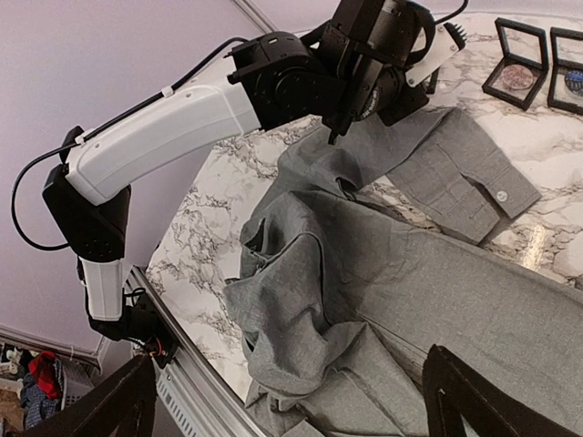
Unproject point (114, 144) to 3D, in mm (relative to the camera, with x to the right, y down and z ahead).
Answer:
(-141, -59, 230)

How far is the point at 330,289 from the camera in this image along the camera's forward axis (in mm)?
347

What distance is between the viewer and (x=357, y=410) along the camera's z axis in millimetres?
281

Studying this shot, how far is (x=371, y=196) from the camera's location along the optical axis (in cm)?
39.0

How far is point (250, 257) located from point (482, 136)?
313 mm

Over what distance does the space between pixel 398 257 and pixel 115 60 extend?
0.68 m

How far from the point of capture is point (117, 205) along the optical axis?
0.970 feet

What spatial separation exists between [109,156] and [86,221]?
0.08 metres

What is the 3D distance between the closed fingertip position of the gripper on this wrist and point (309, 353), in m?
0.17

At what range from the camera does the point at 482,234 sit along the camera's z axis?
0.874 ft

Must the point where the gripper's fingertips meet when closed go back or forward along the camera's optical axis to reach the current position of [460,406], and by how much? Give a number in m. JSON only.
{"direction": "back", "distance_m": 0.023}

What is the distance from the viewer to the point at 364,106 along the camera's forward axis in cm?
26.0

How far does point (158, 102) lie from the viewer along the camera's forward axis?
0.770ft

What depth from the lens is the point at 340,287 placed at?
0.35m

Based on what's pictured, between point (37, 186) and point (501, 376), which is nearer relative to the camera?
point (501, 376)

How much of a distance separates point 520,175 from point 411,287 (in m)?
0.17

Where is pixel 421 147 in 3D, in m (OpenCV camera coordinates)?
(0.172, -0.086, 0.363)

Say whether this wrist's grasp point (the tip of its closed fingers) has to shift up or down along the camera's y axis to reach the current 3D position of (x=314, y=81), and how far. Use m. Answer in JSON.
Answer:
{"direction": "up", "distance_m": 0.156}

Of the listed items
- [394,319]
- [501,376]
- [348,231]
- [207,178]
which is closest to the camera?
[501,376]

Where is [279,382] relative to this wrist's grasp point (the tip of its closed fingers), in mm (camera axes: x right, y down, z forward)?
(-6, 104, 172)

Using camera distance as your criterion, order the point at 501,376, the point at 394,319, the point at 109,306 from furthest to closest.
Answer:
the point at 109,306, the point at 394,319, the point at 501,376

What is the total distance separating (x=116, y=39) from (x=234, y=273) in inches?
22.33

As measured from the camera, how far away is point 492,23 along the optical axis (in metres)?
0.36

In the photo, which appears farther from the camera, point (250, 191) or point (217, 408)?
point (250, 191)

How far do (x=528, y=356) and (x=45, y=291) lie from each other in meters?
0.87

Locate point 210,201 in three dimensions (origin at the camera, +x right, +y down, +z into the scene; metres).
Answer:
(-0.146, -0.029, 0.614)
